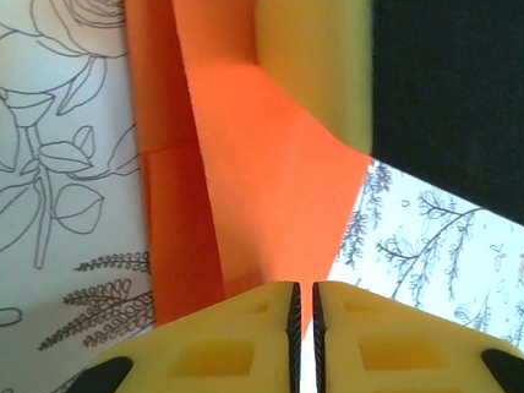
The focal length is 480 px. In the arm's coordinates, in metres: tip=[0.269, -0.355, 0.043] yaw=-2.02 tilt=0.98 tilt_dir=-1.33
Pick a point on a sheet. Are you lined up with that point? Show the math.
Sheet: pixel (258, 151)
Spot straight below the gripper: (232, 285)
Error right in the picture ≈ 0.007 m
Error up in the picture ≈ 0.031 m
Picture right, in the arm's axes = (cos(yaw), sin(yaw)) = (cos(-2.02), sin(-2.02)) = (-0.434, -0.901)
Picture up, in the arm's axes = (-sin(yaw), cos(yaw)) = (0.901, -0.434)
Move = error right × picture right + error up × picture up = 0.007 × (-0.434, -0.901) + 0.031 × (0.901, -0.434) = (0.025, -0.020) m
Goal = tip + move = (0.269, -0.355) + (0.025, -0.020) = (0.294, -0.375) m
Distance to move = √(0.025² + (-0.020)²) = 0.032 m
Lined up (within 0.02 m)? 0.032 ≥ 0.02, so no
